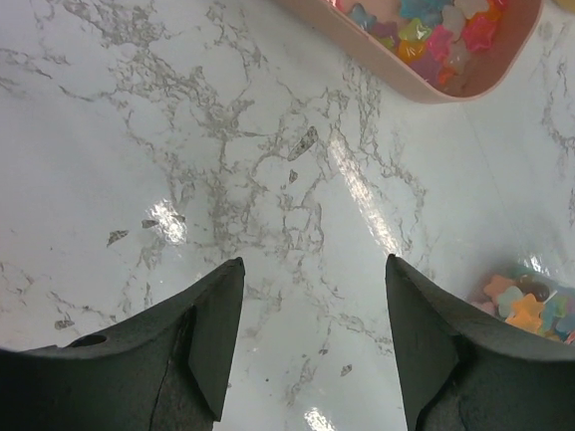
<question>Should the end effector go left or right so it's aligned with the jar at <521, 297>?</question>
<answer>Right.</answer>
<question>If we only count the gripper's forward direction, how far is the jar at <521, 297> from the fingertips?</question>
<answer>Approximately 5.1 cm.</answer>
